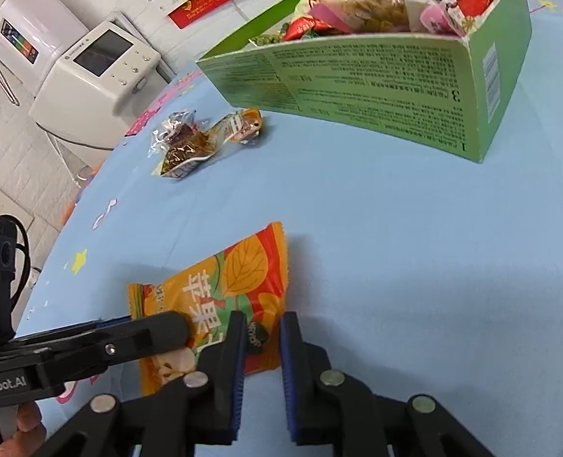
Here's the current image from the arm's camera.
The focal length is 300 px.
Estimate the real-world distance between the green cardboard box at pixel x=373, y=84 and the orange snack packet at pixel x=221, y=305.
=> 5.5 inches
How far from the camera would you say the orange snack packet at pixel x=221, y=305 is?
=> 5.3 inches
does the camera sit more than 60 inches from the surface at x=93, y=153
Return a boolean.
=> false
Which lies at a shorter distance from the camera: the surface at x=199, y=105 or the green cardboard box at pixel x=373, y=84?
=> the green cardboard box at pixel x=373, y=84
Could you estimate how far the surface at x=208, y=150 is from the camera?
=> 10.2 inches
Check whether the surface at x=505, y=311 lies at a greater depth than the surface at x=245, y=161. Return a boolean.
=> false
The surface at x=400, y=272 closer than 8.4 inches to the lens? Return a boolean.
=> true
